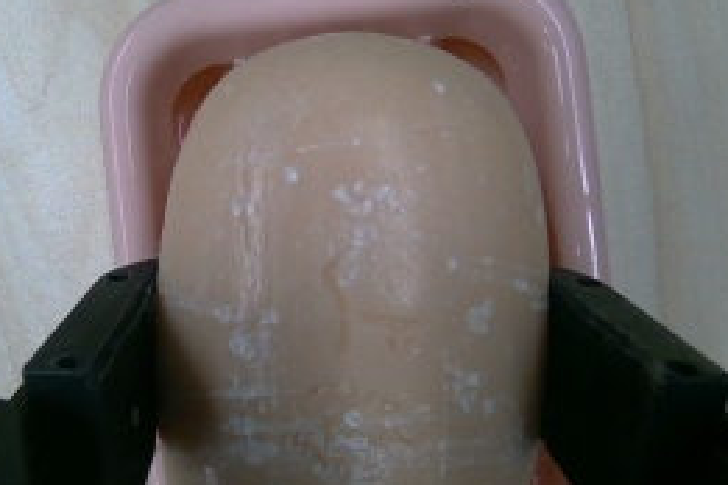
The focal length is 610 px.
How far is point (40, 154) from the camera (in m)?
0.139
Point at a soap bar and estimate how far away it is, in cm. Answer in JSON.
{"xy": [352, 280], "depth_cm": 6.9}
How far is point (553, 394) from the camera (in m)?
0.082
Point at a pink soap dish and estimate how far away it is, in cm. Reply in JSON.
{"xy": [467, 4], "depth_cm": 10.5}
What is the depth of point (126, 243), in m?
0.106
